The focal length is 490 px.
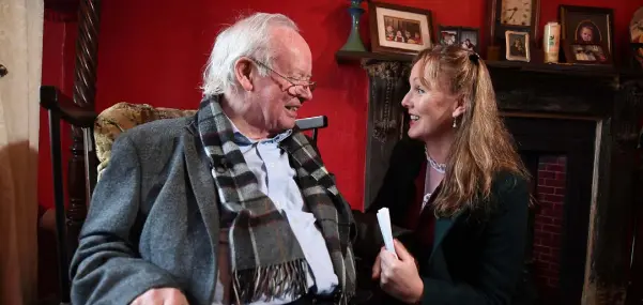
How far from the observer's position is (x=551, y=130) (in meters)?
2.70

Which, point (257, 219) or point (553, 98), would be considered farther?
point (553, 98)

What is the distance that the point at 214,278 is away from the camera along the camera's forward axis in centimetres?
100

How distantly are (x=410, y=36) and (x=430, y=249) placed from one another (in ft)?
4.28

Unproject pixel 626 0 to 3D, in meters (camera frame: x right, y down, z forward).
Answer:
(1.68, -0.84, 2.71)

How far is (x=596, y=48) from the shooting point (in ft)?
8.54

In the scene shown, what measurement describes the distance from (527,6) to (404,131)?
36.8 inches

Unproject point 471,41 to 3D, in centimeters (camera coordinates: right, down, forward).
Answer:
(76, -57, 252)

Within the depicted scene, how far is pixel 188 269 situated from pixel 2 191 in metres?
0.84

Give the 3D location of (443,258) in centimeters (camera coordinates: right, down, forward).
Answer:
(33, 29, 135)

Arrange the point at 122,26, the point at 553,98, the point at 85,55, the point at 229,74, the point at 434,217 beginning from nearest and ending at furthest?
the point at 229,74, the point at 434,217, the point at 85,55, the point at 122,26, the point at 553,98

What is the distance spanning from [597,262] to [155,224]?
255cm

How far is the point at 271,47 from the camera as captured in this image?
1.21 m

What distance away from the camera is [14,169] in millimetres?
1548

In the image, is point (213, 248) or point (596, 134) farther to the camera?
point (596, 134)

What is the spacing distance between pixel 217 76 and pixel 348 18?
1316 mm

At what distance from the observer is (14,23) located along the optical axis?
150 centimetres

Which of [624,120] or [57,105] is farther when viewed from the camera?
[624,120]

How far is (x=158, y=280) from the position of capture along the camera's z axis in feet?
3.06

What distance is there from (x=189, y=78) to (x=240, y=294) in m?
1.45

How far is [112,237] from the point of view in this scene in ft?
3.37

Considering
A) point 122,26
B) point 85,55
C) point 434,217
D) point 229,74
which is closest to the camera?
point 229,74

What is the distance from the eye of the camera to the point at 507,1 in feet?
8.36
